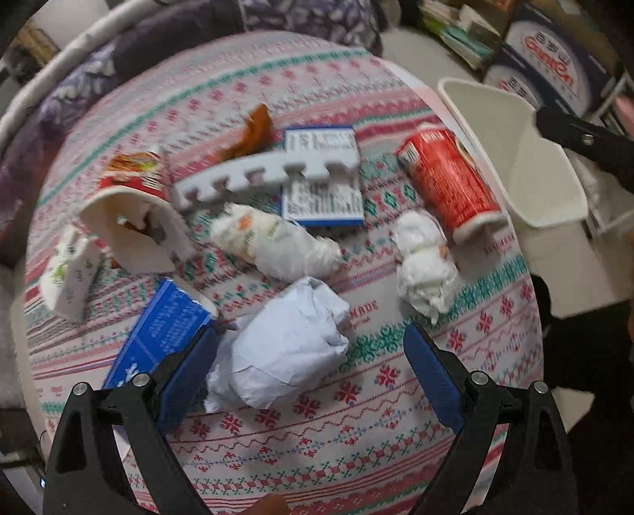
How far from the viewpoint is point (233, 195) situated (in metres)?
0.16

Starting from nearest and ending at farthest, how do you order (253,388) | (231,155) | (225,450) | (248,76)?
(253,388)
(225,450)
(231,155)
(248,76)

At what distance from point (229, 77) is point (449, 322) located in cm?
32.9

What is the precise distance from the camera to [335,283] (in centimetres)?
15.8

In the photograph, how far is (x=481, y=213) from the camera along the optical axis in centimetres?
12.1

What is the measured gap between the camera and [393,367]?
0.465ft

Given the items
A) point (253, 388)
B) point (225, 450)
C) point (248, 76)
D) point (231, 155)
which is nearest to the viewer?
point (253, 388)

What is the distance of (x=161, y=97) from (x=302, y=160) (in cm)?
24.3

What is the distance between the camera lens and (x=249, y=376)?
0.347ft

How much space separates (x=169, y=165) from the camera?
0.19 meters

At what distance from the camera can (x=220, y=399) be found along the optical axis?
0.381ft

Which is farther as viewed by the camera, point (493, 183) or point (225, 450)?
point (493, 183)

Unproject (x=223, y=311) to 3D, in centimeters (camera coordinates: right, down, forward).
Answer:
(-6.0, 3.5, 14.9)

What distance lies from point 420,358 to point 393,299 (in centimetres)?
6.1

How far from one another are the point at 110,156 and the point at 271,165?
231 millimetres

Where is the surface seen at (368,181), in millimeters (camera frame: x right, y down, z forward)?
(39, -57, 179)

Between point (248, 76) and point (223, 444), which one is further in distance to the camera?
point (248, 76)

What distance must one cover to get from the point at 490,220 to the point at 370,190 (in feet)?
0.29

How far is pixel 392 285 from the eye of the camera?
157 millimetres

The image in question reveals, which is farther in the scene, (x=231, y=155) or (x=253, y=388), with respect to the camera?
(x=231, y=155)

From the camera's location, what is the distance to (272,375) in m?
0.10

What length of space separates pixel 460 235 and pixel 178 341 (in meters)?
0.17

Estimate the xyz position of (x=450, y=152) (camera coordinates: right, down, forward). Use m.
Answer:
(0.087, -0.068, 0.133)
